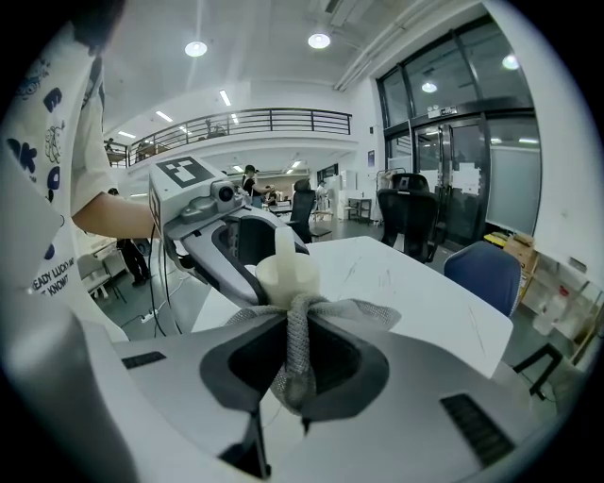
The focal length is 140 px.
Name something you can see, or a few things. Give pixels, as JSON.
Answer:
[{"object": "cloth", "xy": [293, 350]}]

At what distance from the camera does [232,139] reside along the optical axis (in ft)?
10.101

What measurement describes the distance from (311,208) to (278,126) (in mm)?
3608

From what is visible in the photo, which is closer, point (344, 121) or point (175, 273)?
point (175, 273)

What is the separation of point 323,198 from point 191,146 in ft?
14.544

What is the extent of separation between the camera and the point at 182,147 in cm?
287.9

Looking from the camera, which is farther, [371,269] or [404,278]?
[371,269]

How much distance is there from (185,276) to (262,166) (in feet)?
14.440

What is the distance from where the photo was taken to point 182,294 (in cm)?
139.2

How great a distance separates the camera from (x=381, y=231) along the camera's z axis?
3.187 m

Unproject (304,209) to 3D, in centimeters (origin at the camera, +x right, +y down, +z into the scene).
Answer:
(6.4, -40.1, 162.2)

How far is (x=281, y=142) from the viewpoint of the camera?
343.9cm

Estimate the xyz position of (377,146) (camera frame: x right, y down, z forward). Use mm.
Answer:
(2041, -2555, 3007)

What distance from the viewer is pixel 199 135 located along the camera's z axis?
305.3 cm

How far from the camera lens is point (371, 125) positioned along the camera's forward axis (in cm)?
292.9

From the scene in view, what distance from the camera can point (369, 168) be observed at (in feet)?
11.466

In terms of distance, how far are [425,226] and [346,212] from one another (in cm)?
374.2

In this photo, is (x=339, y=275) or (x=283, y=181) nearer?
(x=339, y=275)
